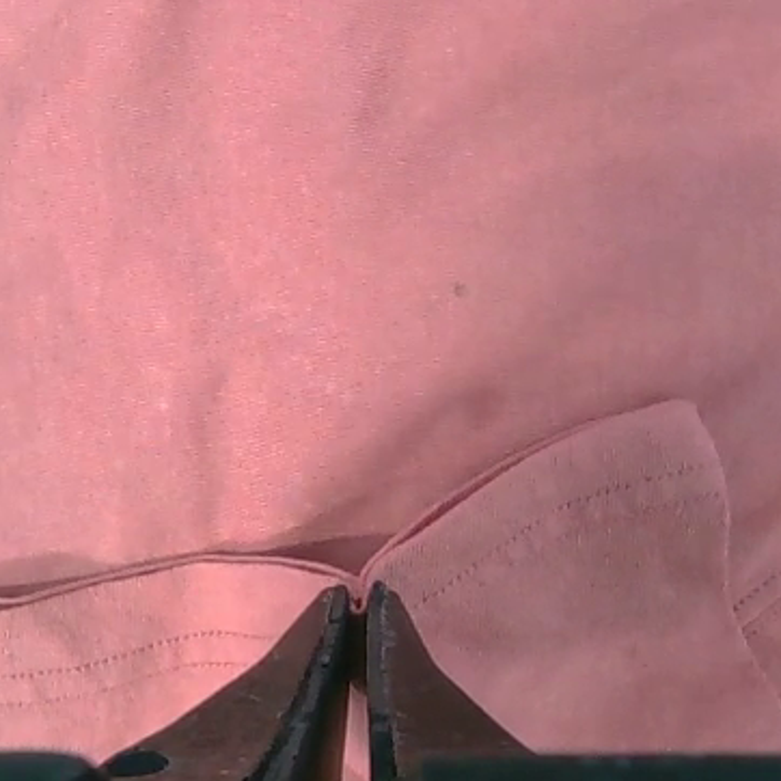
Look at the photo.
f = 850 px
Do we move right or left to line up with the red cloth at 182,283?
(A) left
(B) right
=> (A)
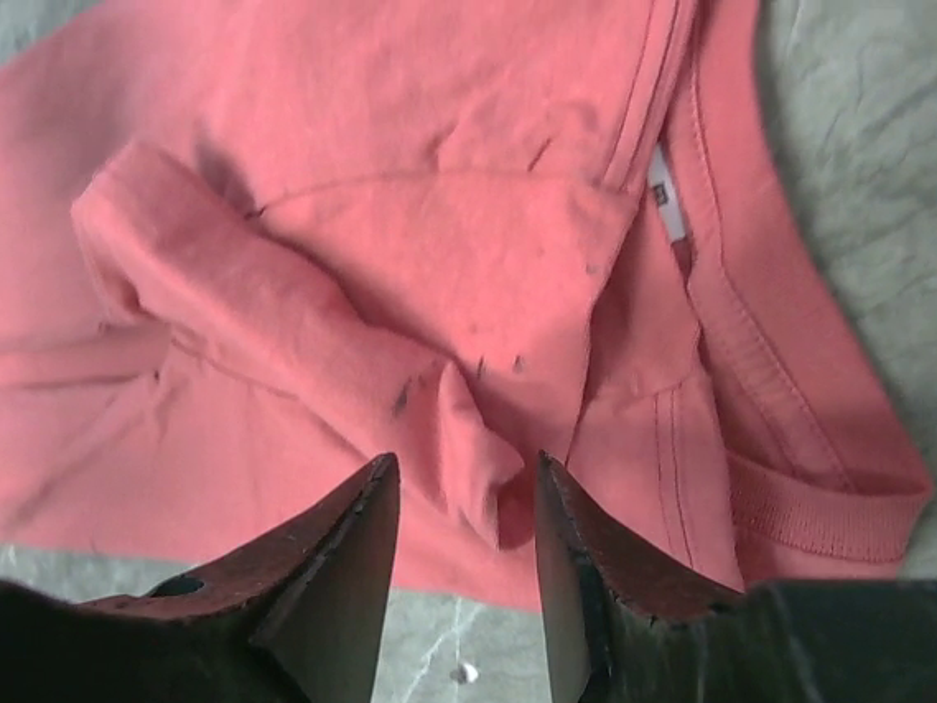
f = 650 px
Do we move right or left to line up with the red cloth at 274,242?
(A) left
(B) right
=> (A)
